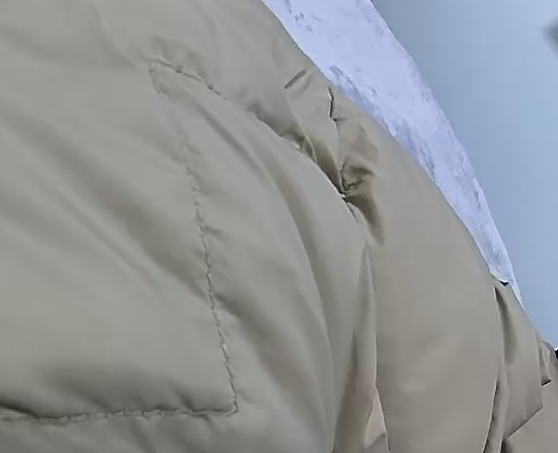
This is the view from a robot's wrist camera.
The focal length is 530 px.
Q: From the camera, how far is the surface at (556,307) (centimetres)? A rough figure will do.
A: About 124 centimetres.
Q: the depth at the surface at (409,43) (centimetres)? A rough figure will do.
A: About 166 centimetres.
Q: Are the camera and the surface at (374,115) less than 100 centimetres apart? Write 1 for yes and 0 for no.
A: 1
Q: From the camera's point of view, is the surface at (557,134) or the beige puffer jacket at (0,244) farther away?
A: The surface at (557,134).
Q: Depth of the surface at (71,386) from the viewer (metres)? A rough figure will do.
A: About 0.07 metres.
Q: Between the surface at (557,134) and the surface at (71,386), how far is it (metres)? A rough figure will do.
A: About 1.47 metres.
